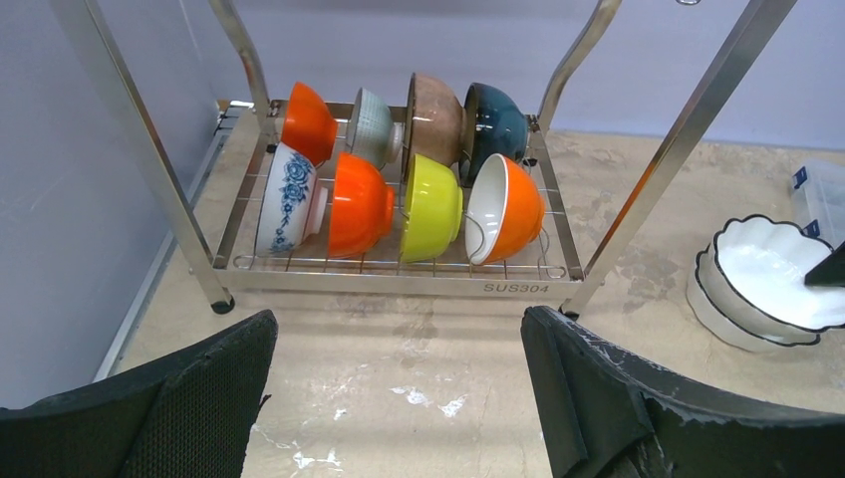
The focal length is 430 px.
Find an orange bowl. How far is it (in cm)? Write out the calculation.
Position in the image: (362, 199)
Edges: (357, 254), (367, 162)
Span in the image = √((367 - 357)² + (254 - 162)²) = 93 px
True span ≈ 9.2 cm
Depth = focal length · true span / span in the image = 430 · 9.2 / 93 = 42.5 cm
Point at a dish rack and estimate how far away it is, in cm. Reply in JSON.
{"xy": [538, 284], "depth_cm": 42.0}
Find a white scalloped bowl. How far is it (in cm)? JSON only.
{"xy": [764, 256], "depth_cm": 50.9}
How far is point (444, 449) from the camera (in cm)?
38.8
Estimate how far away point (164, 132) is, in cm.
54.7
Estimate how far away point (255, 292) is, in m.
0.47
